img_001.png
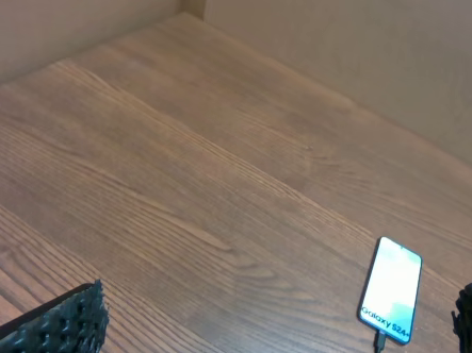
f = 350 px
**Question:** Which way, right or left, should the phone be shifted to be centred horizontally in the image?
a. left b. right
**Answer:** a

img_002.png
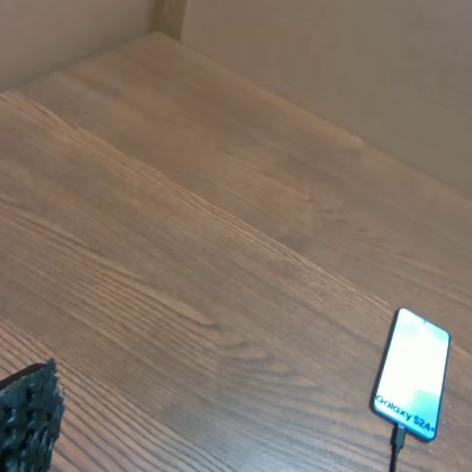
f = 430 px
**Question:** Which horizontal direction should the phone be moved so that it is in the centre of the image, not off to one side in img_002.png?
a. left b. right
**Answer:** a

